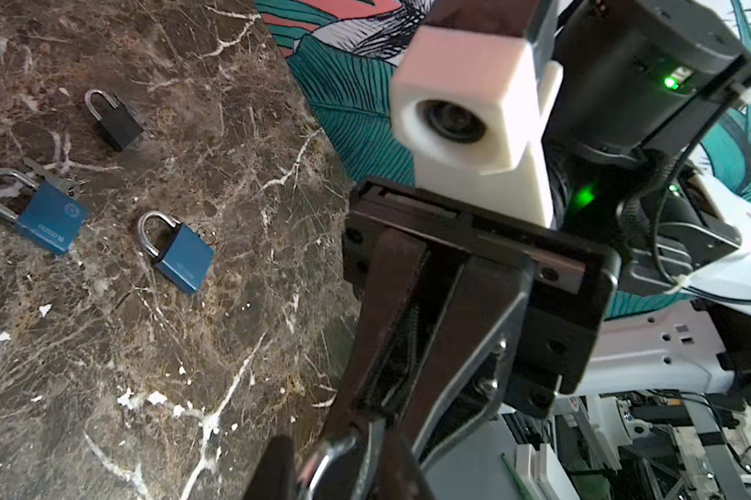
On the horizontal axis of the image, the gripper is positioned relative to the blue padlock at pixel [185, 260] on the right.
The gripper is, relative to the small black padlock at pixel [119, 127] in this image, on the right.
Toward the blue padlock at pixel [185, 260], the small black padlock at pixel [119, 127] must move in the image in this vertical direction: down.
